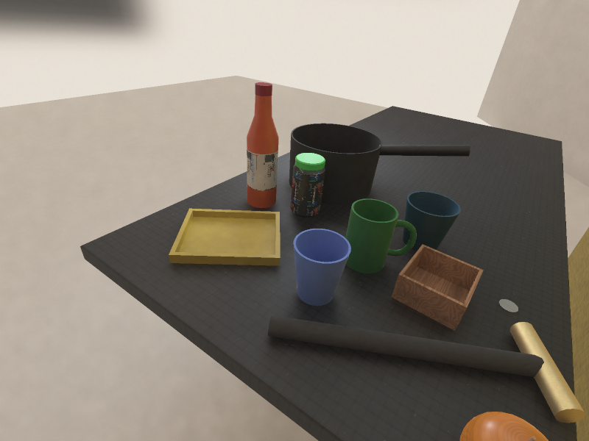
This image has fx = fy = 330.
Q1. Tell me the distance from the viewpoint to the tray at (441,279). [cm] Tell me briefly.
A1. Around 51.1 cm.

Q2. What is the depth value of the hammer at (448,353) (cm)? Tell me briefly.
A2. Depth: 37.5 cm.

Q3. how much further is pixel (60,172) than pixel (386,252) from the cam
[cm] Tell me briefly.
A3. by 184.9 cm

